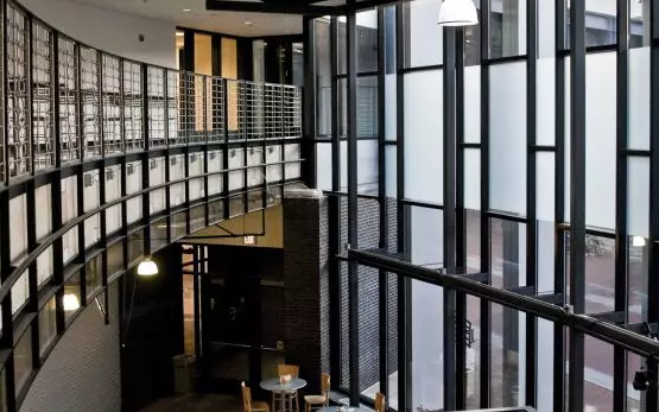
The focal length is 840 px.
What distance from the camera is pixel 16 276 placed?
141 inches

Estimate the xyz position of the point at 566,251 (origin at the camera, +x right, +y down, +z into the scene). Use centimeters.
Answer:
(217, 41, 759)

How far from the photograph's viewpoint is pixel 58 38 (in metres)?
4.86

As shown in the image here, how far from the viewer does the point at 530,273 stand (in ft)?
26.3

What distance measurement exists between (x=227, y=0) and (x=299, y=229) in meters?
3.28

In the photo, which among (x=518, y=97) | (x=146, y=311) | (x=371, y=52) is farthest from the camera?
(x=146, y=311)

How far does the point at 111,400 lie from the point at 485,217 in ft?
19.5

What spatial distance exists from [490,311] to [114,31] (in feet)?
22.4

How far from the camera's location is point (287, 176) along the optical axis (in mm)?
11869

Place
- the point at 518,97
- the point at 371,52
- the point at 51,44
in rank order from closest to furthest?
the point at 51,44 → the point at 518,97 → the point at 371,52

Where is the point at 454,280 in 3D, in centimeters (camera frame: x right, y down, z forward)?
(133, 79, 889)

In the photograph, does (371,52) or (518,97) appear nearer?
(518,97)

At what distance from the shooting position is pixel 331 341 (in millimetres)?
11749

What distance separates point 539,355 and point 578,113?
2468 mm

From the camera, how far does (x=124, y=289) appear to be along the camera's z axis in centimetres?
1194

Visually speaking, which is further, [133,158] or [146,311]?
[146,311]

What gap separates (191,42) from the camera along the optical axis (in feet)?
45.8

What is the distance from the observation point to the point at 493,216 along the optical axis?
8562 mm

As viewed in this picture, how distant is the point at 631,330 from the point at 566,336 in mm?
1084

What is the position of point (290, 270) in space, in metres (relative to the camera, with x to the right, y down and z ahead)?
(-0.53, 0.88, 11.66)

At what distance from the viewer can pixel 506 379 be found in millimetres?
8521

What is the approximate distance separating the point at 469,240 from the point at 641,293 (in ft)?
8.07

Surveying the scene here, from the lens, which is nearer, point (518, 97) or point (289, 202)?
point (518, 97)
